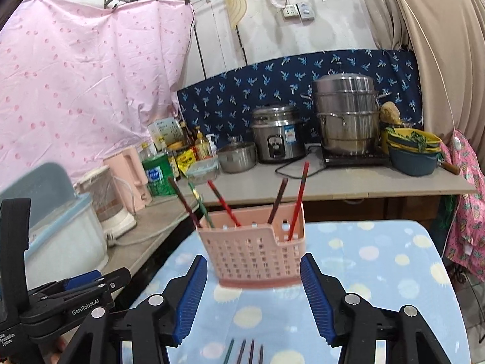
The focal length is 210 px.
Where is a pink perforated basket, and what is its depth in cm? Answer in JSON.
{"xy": [256, 254], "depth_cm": 35.4}
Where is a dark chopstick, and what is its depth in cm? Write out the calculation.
Location: (271, 216)
Endpoints: (269, 224), (286, 178)
Apparent size = sqrt((286 - 269)**2 + (224 - 178)**2) = 49 px
True size ~ 7.8 cm
Depth = focal length * true size / apparent size = 210 * 7.8 / 49 = 33.4 cm
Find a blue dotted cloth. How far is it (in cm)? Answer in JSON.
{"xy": [389, 261], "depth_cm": 35.7}
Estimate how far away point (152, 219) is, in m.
0.63
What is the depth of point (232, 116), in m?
1.16
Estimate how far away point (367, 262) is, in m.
0.38
